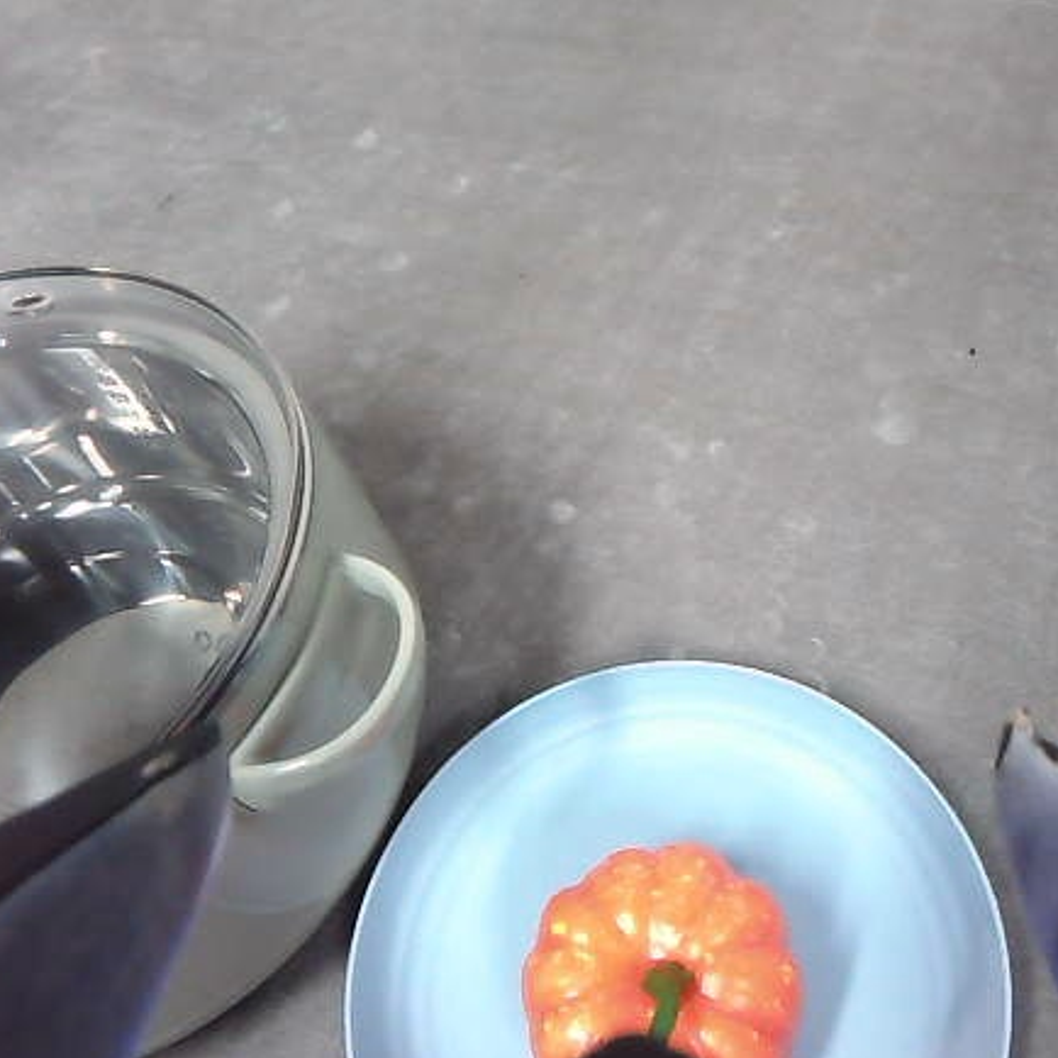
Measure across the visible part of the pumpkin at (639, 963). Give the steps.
True span ≈ 7.5 cm
Endpoints: (534, 941), (801, 998)
Apparent span = √((801 - 534)² + (998 - 941)²) = 273 px
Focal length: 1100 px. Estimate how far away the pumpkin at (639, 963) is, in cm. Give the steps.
Distance from the camera = focal length × true span / apparent span = 1100 × 7.5 / 273 = 30.2 cm
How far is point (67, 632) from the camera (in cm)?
44.9
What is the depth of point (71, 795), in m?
0.10
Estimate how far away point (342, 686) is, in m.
0.31
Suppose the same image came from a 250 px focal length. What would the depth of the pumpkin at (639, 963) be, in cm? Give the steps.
Distance from the camera = focal length × true span / apparent span = 250 × 7.5 / 273 = 6.9 cm
